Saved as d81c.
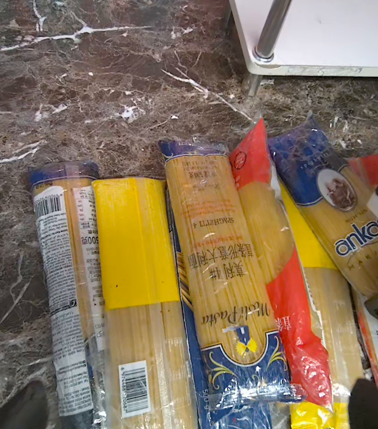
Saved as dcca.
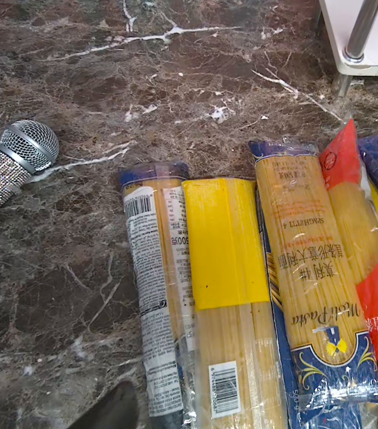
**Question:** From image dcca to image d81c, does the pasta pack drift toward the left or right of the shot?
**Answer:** left

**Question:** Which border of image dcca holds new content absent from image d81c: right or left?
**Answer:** left

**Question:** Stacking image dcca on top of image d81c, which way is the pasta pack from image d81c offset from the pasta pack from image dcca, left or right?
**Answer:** left

